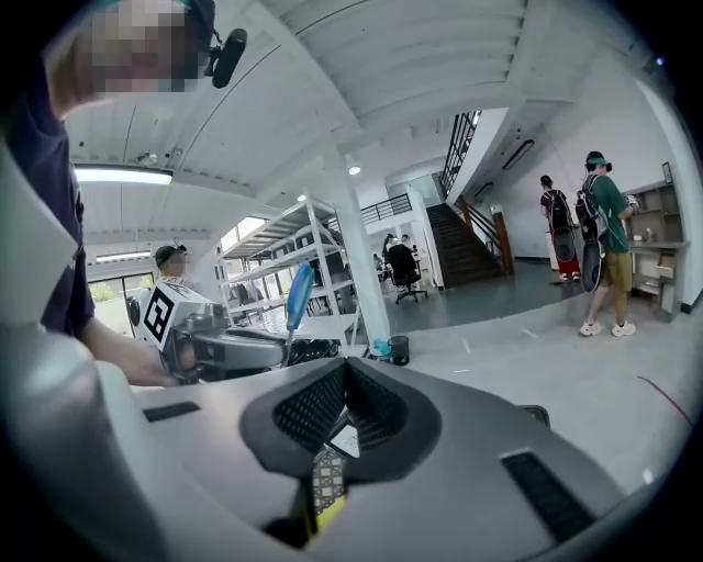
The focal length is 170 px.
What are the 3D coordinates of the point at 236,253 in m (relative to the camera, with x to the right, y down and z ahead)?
(-1.734, -0.389, 2.224)

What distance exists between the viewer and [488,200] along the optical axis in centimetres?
451.1

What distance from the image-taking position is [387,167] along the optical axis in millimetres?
6607

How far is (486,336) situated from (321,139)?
10.060 feet

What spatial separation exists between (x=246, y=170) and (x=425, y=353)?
11.176 ft

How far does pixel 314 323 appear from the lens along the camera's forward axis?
79.42 inches

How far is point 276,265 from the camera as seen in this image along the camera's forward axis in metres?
1.752

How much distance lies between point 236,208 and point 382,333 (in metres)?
3.303

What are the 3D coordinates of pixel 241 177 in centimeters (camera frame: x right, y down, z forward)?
(-164.0, -151.8, 199.0)

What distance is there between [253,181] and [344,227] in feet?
5.994

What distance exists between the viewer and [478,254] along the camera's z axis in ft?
10.975

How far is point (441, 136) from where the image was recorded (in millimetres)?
4819

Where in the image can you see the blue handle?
(299, 293)

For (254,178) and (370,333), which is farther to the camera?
(254,178)

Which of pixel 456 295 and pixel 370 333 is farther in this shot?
pixel 456 295

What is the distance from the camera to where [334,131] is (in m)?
1.670

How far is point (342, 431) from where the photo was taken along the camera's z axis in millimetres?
411

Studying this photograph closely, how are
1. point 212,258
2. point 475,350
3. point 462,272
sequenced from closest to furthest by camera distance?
point 475,350 → point 462,272 → point 212,258
